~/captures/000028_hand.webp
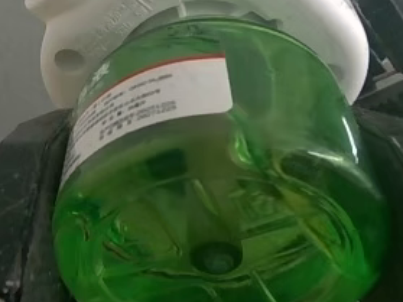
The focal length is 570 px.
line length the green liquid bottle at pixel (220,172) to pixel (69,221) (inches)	0.8
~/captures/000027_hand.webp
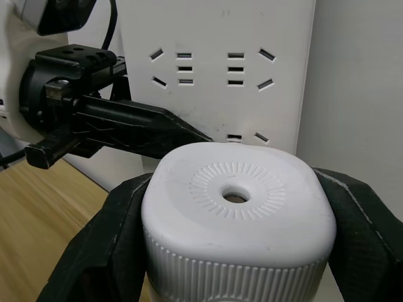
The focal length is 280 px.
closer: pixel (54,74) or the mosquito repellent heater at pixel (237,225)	mosquito repellent heater at pixel (237,225)
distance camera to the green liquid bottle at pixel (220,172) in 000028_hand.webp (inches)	2.6
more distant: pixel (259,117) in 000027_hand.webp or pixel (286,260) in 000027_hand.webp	pixel (259,117) in 000027_hand.webp
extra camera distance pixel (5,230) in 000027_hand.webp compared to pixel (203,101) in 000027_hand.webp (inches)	11.7
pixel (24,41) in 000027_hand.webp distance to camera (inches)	5.3
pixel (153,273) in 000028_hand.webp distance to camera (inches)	3.1
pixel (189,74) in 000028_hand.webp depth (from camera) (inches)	2.7
